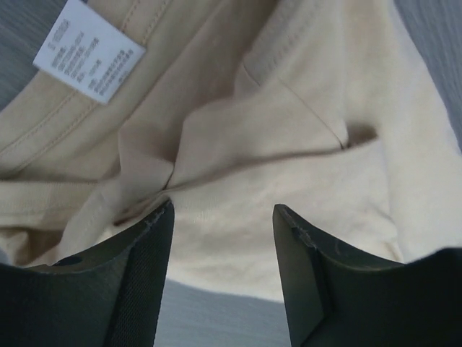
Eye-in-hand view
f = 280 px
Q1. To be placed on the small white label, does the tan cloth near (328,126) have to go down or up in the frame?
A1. Up.

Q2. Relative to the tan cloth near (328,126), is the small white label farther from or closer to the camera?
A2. Closer.

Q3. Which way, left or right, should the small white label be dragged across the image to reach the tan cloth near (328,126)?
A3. Right.

